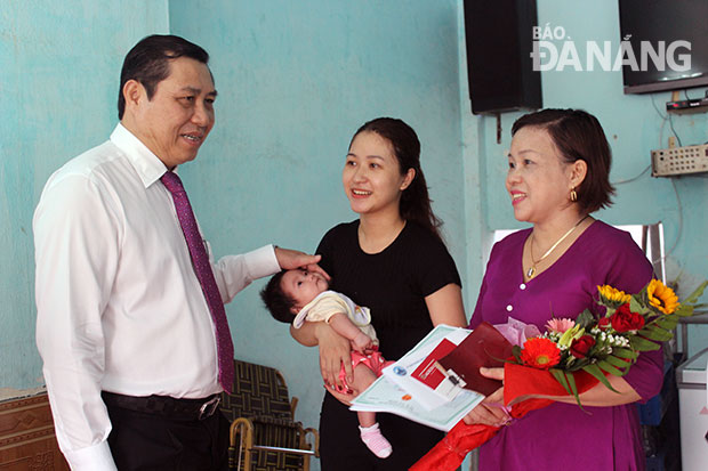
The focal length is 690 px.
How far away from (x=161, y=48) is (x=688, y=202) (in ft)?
12.8

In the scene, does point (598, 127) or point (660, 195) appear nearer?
point (598, 127)

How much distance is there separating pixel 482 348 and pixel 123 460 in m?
0.85

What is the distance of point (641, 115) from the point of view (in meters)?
4.78

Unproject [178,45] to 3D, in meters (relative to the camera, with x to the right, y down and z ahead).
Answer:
(-0.45, -0.49, 1.78)

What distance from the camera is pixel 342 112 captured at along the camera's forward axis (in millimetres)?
4102

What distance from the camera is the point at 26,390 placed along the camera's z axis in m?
2.21

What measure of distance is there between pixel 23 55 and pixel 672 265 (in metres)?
4.06

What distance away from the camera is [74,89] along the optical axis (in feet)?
7.72

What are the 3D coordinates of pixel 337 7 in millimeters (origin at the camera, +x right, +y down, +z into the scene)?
(-99, -1360, 4133)

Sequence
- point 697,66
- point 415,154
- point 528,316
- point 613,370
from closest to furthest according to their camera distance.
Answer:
point 613,370
point 528,316
point 415,154
point 697,66

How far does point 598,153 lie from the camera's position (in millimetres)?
1809

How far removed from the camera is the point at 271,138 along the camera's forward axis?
11.8ft

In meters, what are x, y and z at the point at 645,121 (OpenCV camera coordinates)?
(2.00, -0.78, 4.76)

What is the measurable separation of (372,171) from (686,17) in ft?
11.0

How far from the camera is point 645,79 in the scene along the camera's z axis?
463 centimetres

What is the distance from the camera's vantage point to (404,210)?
2.20 metres

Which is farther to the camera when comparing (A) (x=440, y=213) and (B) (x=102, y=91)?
(A) (x=440, y=213)

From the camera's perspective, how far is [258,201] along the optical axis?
353 centimetres

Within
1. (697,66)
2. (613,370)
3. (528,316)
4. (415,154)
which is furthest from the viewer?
(697,66)

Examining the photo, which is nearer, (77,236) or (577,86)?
(77,236)

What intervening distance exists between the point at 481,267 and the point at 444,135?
105 centimetres

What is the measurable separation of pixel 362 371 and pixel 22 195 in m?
1.23
